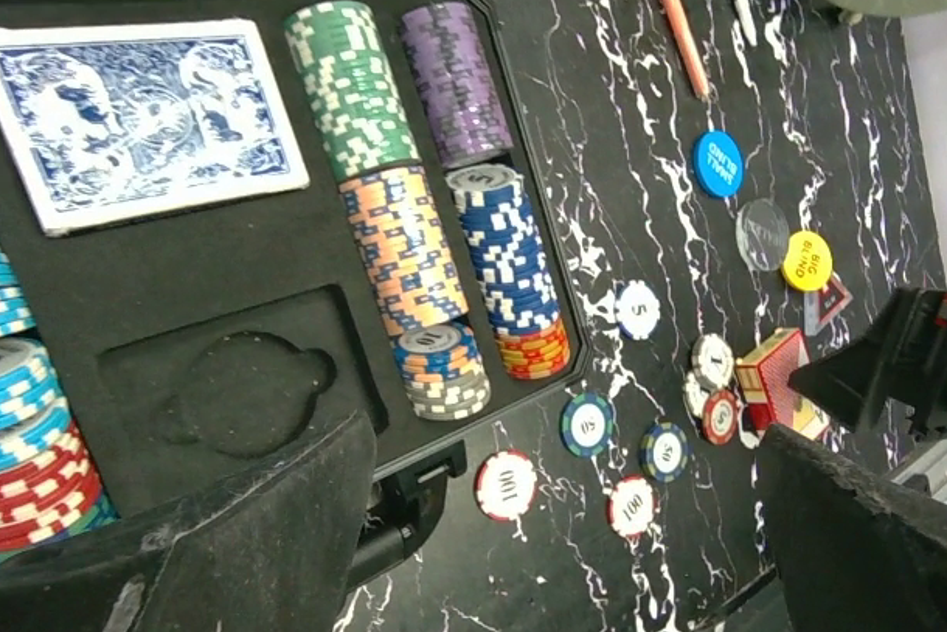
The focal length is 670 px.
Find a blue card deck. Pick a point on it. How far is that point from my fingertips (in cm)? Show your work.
Where the fingertips would meet: pixel (559, 423), depth ≈ 14.9 cm
Blue card deck: pixel (134, 120), depth ≈ 23.3 cm
Ahead = object depth − fingertip depth = 23.3 − 14.9 = 8.4 cm
Right of the fingertips ≈ -15.0 cm
Down from the fingertips ≈ -9.6 cm
Distance = √(ahead² + right² + down²) = √(8.4² + (-15.0)² + (-9.6)²) = 19.7 cm
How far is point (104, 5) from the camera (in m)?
0.234
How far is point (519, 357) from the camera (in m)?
0.327
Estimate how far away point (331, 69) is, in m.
0.268
